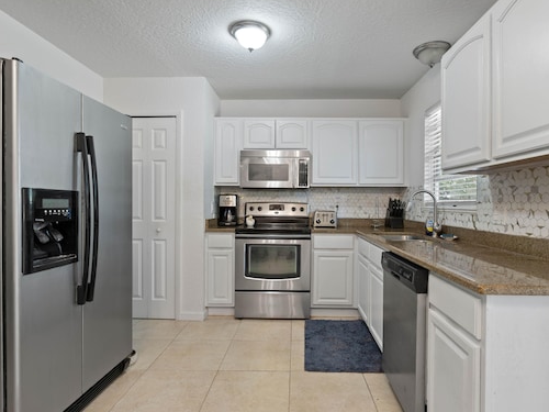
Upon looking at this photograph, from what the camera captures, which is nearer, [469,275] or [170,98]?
[469,275]

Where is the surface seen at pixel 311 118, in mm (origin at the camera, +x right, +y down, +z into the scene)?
(416, -972, 3453)

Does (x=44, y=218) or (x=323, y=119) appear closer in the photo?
(x=44, y=218)

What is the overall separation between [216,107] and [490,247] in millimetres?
3042

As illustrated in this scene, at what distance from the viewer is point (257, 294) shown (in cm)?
316

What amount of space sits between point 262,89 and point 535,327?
3.14 meters

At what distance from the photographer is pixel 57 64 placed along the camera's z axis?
269cm

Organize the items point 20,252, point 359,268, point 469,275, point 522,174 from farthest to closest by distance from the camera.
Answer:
1. point 359,268
2. point 522,174
3. point 20,252
4. point 469,275

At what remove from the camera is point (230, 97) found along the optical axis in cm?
375

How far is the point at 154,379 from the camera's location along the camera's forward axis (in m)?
2.13

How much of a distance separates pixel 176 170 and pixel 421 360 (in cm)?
268

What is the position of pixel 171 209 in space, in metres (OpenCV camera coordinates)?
(-1.03, 0.03, 3.25)

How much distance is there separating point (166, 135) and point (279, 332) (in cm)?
221

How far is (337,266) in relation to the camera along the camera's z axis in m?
3.14

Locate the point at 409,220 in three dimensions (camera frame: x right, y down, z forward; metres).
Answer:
(1.46, 0.16, 3.30)

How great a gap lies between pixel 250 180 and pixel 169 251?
111cm

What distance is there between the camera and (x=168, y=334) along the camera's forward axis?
113 inches

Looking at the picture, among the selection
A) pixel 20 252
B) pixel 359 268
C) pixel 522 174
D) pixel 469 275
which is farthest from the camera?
pixel 359 268

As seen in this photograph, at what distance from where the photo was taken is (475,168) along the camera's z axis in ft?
5.46

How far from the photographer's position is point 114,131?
6.75 ft

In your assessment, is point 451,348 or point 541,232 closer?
point 451,348

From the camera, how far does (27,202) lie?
1443 mm

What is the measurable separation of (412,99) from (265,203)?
197 centimetres
